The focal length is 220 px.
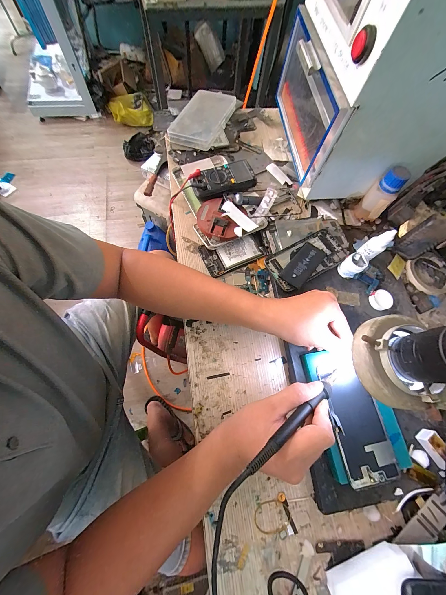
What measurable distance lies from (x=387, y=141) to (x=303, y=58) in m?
0.19

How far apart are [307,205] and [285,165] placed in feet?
0.38

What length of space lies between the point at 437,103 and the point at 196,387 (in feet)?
1.77

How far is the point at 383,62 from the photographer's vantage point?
0.868 feet

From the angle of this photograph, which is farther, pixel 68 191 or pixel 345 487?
pixel 68 191

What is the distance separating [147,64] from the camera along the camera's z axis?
1686 millimetres

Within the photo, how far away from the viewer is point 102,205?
1.33 m

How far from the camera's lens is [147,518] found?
0.26 meters

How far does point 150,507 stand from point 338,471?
241 mm

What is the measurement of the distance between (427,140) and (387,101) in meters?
0.13

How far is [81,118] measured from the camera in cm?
153.6

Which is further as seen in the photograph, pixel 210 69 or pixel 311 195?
pixel 210 69

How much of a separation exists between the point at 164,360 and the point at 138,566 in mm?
837

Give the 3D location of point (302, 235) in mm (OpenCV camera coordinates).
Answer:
(155, -121, 437)

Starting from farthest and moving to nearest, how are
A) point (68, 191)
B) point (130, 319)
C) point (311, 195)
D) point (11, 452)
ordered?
point (68, 191), point (130, 319), point (311, 195), point (11, 452)

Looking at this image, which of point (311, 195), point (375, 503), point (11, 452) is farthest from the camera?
point (311, 195)

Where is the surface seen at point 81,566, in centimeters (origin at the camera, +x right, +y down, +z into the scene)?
(-15.7, 29.9, 24.9)

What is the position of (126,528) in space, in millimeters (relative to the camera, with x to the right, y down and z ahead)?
(-112, 268, 260)

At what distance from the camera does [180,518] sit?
9.87 inches

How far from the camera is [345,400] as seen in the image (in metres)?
0.32

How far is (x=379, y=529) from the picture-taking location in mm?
302

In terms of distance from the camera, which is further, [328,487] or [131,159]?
[131,159]

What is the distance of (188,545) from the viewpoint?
0.48 meters
